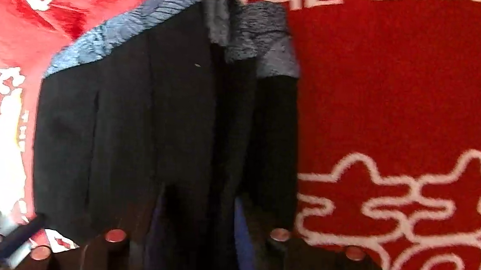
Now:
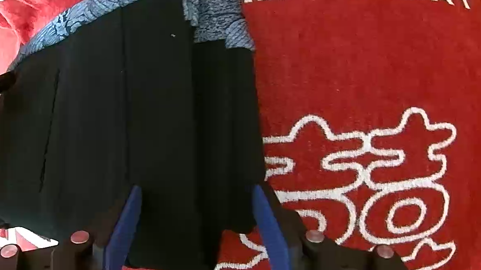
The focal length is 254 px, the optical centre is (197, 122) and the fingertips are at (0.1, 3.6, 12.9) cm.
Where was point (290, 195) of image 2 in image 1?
[324, 237]
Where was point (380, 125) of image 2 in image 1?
[432, 170]
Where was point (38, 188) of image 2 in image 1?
[84, 203]
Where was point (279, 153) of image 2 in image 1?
[319, 193]
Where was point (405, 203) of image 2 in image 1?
[442, 259]
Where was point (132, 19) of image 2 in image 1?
[157, 43]
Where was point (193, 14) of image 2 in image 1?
[222, 34]
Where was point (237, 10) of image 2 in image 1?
[280, 27]
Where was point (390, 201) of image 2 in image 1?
[427, 256]
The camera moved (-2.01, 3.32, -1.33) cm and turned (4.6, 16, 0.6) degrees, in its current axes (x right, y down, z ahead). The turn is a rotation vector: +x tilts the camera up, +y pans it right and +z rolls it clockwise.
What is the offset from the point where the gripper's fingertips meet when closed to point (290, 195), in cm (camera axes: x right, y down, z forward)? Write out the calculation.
In image 1: (324, 237)
Lens distortion: too large to triangulate
Depth ≈ 15.4 cm
Right of the camera ≈ 6.1 cm
Down from the camera ≈ 4.8 cm
From the fingertips = (right, down, depth) - fingertips = (6.1, 4.8, 15.4) - (0.1, 3.6, 12.9) = (6.0, 1.2, 2.5) cm
Between the fingers? no
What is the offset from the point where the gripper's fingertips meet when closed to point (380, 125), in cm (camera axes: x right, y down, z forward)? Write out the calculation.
In image 1: (432, 170)
Lens distortion: too large to triangulate
Depth ≈ 14.0 cm
Right of the camera ≈ 12.5 cm
Down from the camera ≈ 0.3 cm
From the fingertips = (right, down, depth) - fingertips = (12.5, 0.3, 14.0) - (0.1, 3.6, 12.9) = (12.4, -3.3, 1.1) cm
Between the fingers? no
